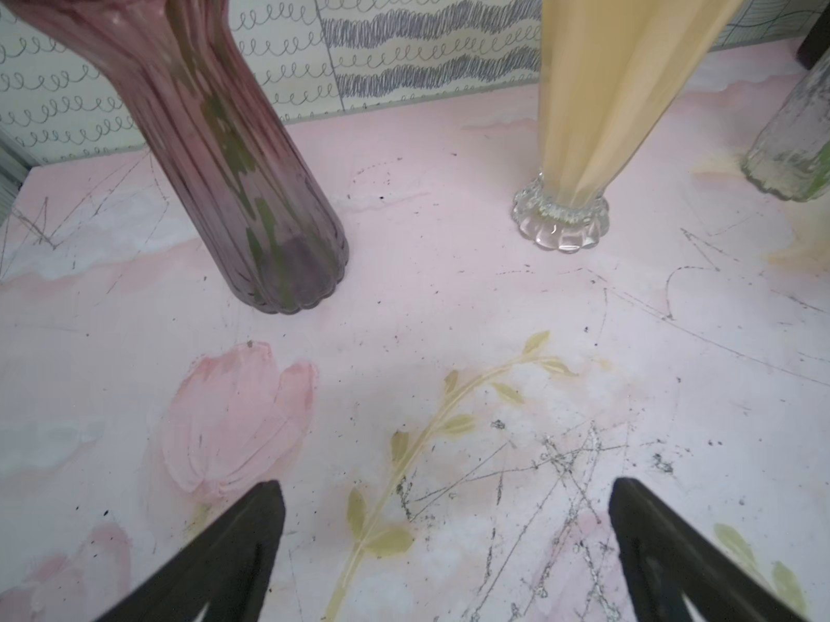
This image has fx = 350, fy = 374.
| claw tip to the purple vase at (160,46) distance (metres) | 0.20 |
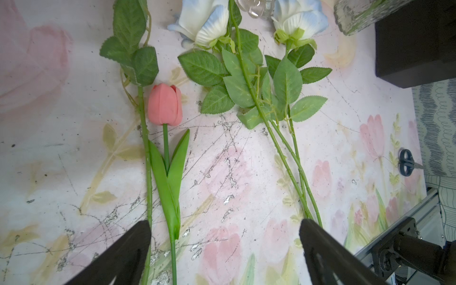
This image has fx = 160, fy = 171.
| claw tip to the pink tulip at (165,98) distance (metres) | 0.13 |
